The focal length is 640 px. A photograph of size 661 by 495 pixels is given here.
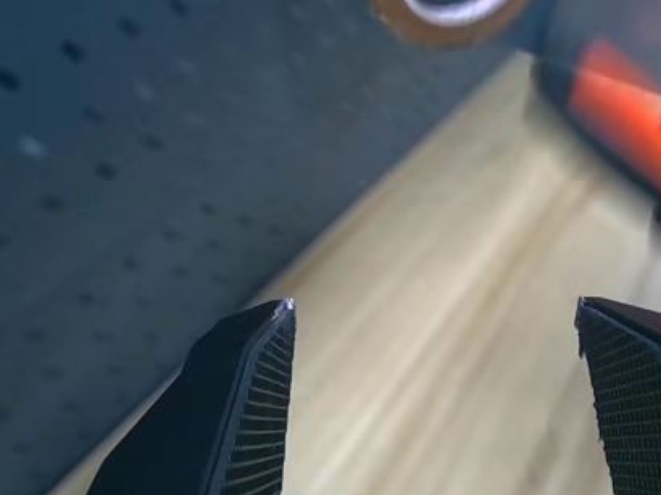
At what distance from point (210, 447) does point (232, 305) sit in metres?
0.287

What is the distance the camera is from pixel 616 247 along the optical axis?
40.9cm

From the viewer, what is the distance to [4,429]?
0.843 feet

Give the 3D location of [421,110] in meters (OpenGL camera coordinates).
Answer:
(0.065, 0.098, -0.453)

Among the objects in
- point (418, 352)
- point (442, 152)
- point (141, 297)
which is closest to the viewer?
point (141, 297)

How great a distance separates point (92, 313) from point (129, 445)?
211 millimetres

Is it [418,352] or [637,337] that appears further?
[418,352]

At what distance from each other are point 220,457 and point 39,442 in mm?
246

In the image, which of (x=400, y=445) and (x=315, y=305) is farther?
(x=315, y=305)

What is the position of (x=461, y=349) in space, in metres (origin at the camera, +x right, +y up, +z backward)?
(0.073, -0.057, -0.348)

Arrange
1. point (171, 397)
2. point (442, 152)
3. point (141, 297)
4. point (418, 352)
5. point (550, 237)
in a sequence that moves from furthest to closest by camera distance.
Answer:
point (442, 152)
point (550, 237)
point (418, 352)
point (141, 297)
point (171, 397)

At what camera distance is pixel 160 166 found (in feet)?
0.852

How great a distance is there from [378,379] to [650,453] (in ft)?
0.860

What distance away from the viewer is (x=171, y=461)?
0.066m

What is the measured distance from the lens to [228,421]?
7.0 centimetres

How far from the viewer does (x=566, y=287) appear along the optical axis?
38.1 centimetres

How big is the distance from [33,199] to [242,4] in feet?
0.358

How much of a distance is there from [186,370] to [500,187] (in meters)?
0.401

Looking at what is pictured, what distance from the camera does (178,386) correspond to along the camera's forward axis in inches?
3.02

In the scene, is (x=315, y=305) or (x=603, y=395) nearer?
(x=603, y=395)

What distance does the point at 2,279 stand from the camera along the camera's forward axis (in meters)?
0.225

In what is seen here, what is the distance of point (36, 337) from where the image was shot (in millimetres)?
249

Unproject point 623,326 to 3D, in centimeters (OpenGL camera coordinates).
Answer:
(4.2, -1.1, -8.7)
